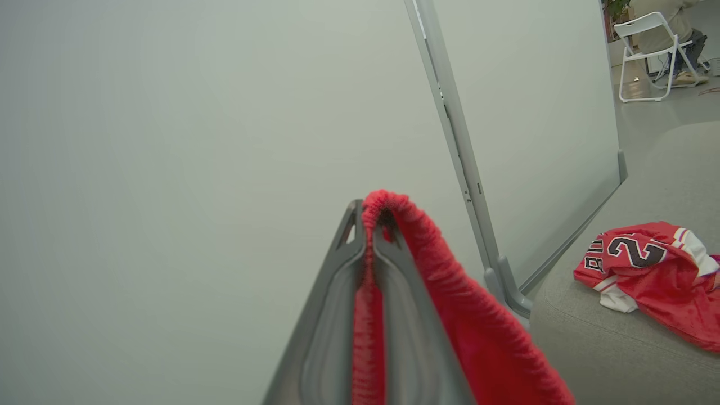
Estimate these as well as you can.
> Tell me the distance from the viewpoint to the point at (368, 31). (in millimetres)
569 mm
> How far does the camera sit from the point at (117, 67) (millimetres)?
363 mm
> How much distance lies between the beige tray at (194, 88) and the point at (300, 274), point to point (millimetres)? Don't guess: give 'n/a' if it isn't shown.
n/a
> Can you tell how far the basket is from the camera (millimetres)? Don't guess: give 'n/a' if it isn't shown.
n/a
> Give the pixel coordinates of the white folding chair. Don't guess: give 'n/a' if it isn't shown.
(649, 25)
